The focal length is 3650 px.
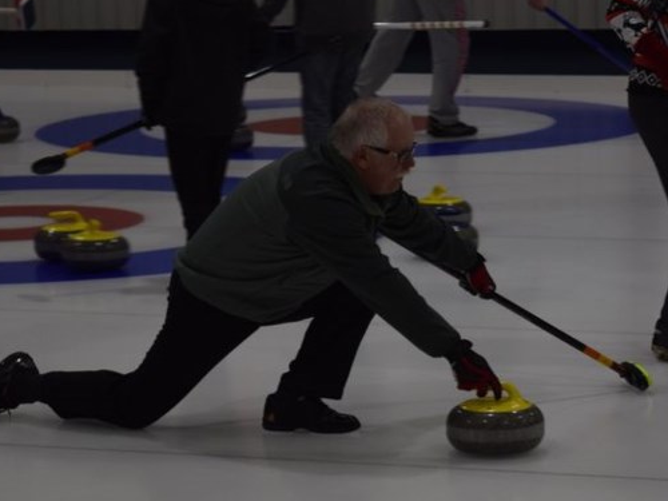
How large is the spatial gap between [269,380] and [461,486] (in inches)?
81.1

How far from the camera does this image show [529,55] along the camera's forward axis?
29230mm

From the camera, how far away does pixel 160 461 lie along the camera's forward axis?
29.1ft

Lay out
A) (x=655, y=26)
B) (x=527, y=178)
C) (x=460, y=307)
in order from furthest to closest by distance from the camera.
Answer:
(x=527, y=178)
(x=460, y=307)
(x=655, y=26)

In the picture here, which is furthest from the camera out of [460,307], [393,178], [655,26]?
[460,307]

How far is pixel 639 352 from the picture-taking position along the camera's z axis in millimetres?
10918

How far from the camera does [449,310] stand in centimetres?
1211

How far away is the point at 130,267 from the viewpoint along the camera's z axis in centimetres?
1359

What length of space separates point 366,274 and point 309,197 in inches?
8.9

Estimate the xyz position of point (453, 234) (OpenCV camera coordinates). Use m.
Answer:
(0.30, -0.04, 9.18)

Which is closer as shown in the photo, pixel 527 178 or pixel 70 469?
pixel 70 469

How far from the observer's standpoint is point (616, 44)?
1152 inches

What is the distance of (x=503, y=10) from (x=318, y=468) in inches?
828

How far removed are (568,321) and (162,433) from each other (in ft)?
8.79

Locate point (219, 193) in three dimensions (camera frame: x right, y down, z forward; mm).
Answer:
(-399, -201, 12793)

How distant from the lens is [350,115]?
846cm

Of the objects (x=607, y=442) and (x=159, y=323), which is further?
(x=159, y=323)

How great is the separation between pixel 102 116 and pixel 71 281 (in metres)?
10.0

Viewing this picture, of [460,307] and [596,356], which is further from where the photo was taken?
[460,307]

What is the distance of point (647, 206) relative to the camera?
630 inches

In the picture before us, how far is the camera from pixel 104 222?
15.7m

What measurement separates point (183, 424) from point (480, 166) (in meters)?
9.18

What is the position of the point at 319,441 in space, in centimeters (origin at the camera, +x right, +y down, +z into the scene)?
(-4, 48, 917)
